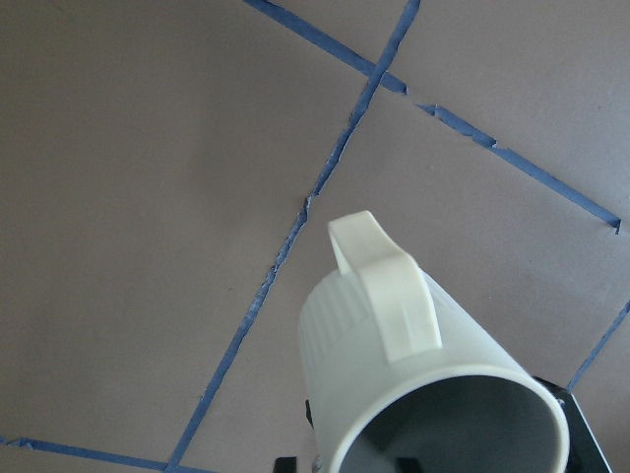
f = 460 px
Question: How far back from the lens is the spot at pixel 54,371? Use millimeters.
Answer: Around 366mm.

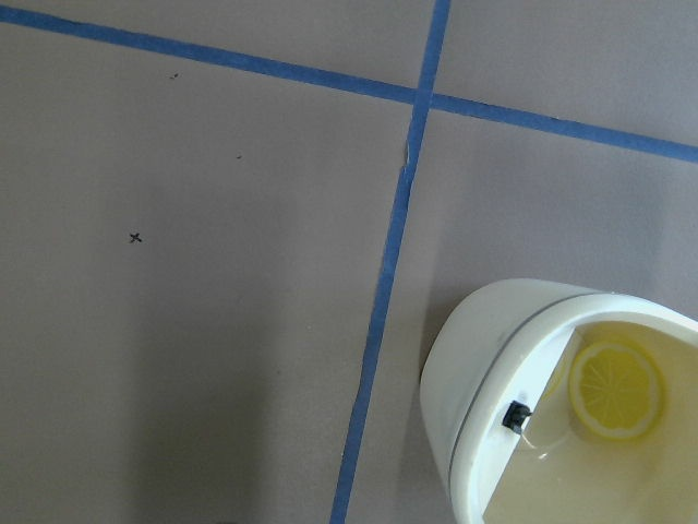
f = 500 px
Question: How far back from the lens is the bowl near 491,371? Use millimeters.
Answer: Around 207mm.

